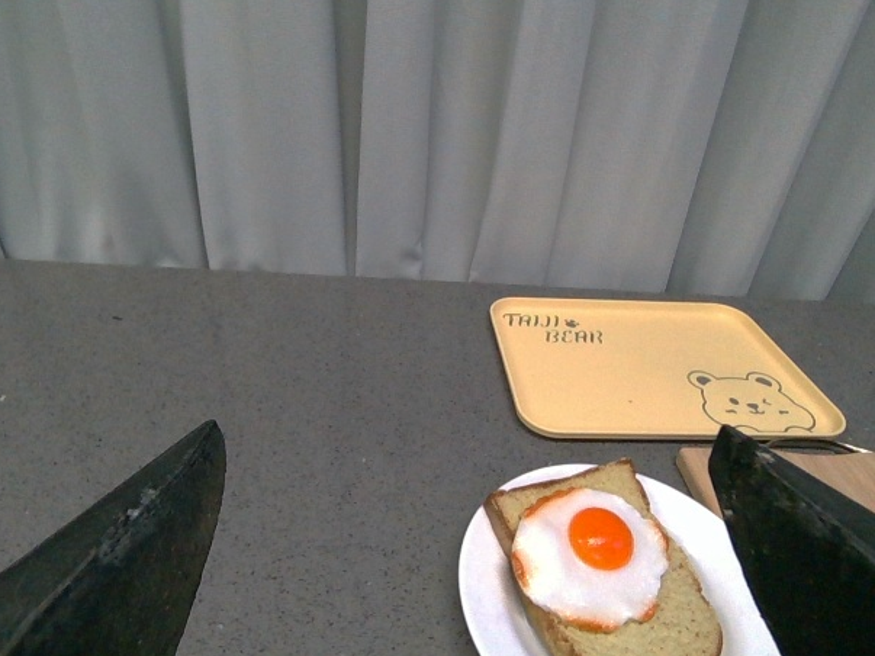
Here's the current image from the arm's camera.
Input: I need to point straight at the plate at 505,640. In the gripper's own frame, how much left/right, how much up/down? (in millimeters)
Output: Right by 46 mm, down by 246 mm
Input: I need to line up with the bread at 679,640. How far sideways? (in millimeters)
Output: Right by 142 mm
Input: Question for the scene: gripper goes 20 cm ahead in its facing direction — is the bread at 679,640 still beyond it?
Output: No
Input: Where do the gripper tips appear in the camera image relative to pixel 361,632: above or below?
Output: Above
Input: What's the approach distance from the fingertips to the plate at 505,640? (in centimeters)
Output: 12.1 cm
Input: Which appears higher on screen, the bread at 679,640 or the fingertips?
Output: The fingertips
